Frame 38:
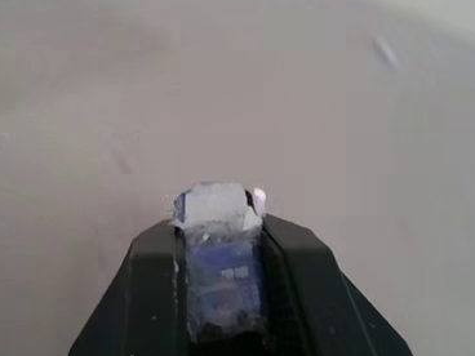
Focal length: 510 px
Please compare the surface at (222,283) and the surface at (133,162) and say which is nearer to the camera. the surface at (222,283)
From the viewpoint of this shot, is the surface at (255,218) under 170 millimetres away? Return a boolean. true
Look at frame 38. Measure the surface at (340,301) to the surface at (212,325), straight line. roughly 18 millimetres
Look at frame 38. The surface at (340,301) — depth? roughly 67 millimetres
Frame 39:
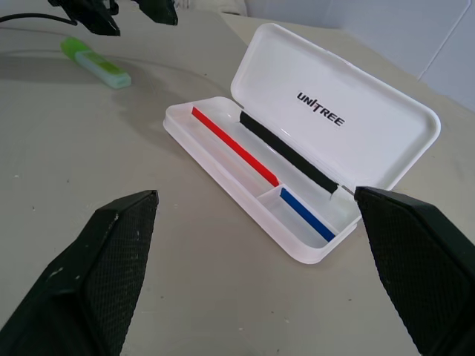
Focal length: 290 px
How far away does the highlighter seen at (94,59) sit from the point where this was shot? roughly 354 millimetres
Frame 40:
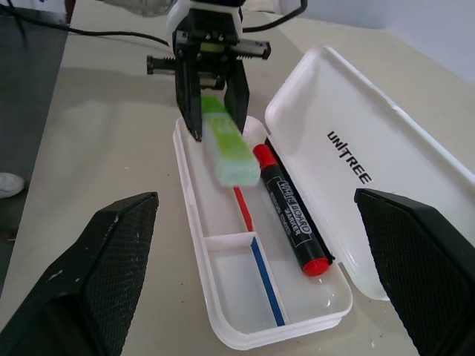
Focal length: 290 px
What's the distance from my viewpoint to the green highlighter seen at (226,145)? roughly 190 millimetres
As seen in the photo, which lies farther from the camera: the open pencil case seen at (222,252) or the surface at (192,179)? the surface at (192,179)
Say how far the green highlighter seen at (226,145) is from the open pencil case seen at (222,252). roughly 73 millimetres
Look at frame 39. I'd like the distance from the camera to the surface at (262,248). roughly 213 millimetres
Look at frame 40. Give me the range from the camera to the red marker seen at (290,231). roughly 213 millimetres
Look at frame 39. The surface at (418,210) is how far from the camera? roughly 72 millimetres
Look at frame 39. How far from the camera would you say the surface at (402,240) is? roughly 75 millimetres
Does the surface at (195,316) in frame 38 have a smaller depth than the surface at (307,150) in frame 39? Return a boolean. true
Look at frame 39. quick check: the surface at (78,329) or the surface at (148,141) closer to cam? the surface at (78,329)
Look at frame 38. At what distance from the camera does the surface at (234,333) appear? roughly 71 millimetres
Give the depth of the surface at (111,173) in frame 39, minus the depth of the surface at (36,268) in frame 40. 68 millimetres
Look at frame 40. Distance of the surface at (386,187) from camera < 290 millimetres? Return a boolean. true
